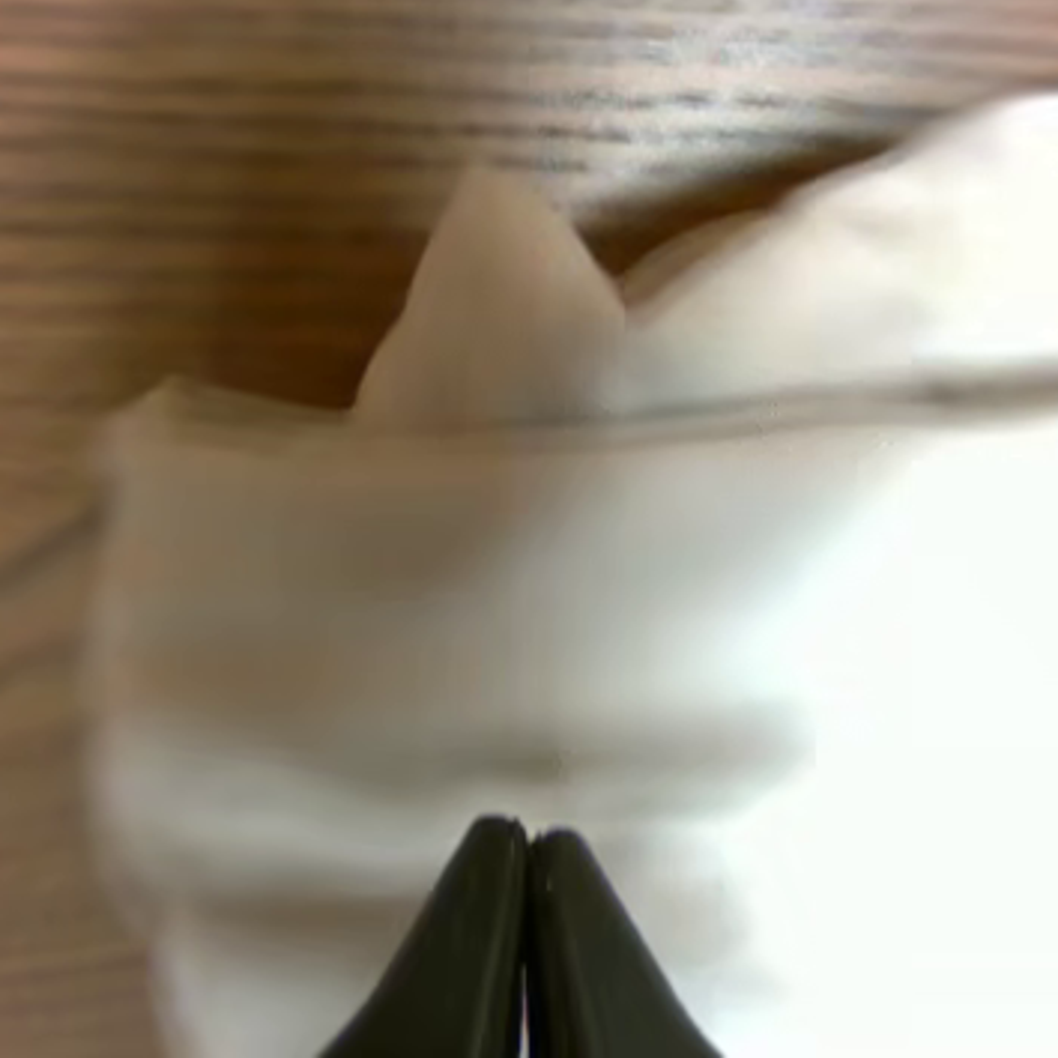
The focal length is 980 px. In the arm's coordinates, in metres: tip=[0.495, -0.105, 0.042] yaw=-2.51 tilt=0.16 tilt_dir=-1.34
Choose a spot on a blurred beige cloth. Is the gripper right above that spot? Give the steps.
Blurred beige cloth: pixel (467, 581)
Spot straight below the gripper: (507, 677)
Error right in the image ≈ -0.006 m
Error up in the image ≈ 0.014 m
Image right, in the arm's axes = (cos(yaw), sin(yaw)) = (cos(-2.51), sin(-2.51)) = (-0.807, -0.590)
Image up, in the arm's axes = (-sin(yaw), cos(yaw)) = (0.590, -0.807)
Move = error right × image right + error up × image up = -0.006 × (-0.807, -0.590) + 0.014 × (0.590, -0.807) = (0.013, -0.008) m
Goal = tip + move = (0.495, -0.105) + (0.013, -0.008) = (0.508, -0.113) m
Distance to move = √(0.013² + (-0.008)²) = 0.015 m
Lined up (within 0.02 m)? 0.015 < 0.02, so yes
